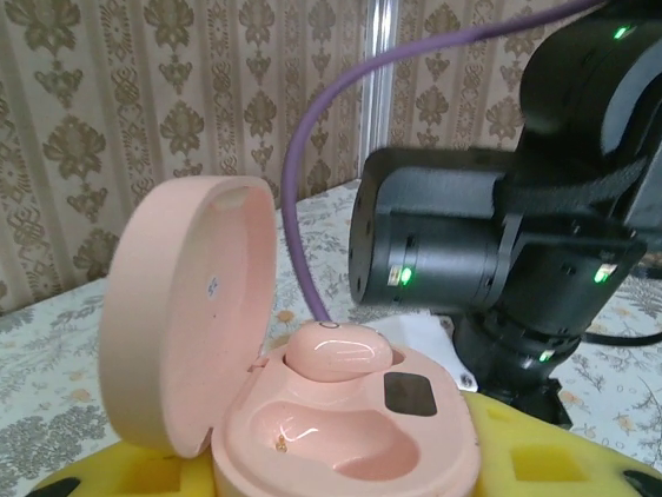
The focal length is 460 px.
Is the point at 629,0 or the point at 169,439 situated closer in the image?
the point at 169,439

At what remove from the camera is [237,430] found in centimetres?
6.4

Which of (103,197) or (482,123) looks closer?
(103,197)

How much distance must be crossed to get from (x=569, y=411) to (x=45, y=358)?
0.493 m

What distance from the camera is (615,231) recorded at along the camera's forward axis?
0.187 m

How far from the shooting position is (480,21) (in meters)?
0.751

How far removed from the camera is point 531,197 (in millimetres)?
173

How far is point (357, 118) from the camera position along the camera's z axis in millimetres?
918

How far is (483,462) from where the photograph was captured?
62 millimetres

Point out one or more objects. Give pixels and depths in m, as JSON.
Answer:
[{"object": "case", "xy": [350, 456], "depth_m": 0.066}]

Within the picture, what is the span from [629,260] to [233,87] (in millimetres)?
597

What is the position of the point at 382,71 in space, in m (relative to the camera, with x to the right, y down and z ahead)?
(0.098, -0.339, 0.879)

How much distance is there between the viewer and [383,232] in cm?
18.2

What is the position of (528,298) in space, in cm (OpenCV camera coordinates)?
(9.0, 2.3, 20.5)

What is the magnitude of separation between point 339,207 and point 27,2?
50.4cm

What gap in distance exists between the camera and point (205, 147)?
26.02 inches

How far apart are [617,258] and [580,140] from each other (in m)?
0.052

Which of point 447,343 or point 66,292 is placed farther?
point 66,292
